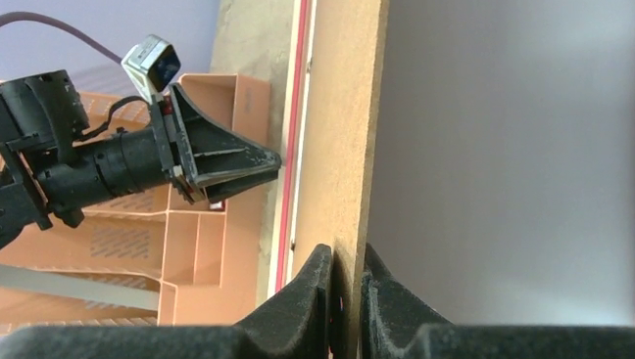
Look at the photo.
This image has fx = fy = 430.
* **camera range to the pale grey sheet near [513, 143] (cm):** 23.3
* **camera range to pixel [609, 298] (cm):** 17.8
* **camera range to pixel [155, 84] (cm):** 43.4
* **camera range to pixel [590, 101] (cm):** 20.0
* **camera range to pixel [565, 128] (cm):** 20.9
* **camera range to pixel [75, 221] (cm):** 41.9
